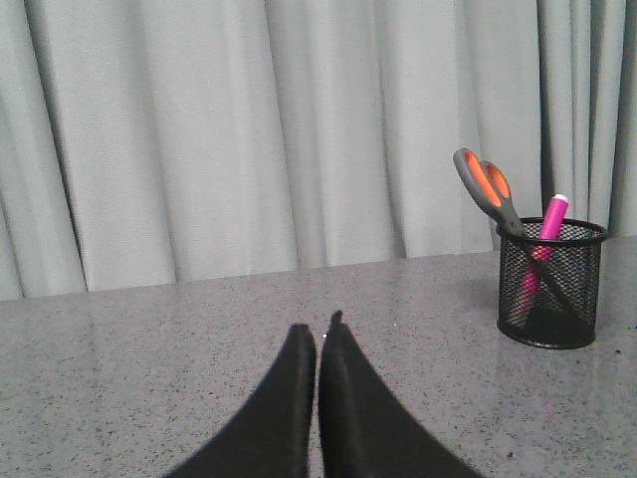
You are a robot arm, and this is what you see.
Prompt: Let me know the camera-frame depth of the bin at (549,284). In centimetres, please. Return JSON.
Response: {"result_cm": 41.0}

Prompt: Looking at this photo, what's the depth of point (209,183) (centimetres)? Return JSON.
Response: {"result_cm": 63.0}

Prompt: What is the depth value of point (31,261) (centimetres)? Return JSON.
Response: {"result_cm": 59.3}

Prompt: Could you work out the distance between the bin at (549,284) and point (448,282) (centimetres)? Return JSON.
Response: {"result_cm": 18.3}

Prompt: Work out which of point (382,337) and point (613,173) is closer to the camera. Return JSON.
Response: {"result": "point (382,337)"}

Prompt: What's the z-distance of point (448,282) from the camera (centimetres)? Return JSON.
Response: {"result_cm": 58.8}

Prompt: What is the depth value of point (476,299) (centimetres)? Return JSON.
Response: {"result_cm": 53.4}

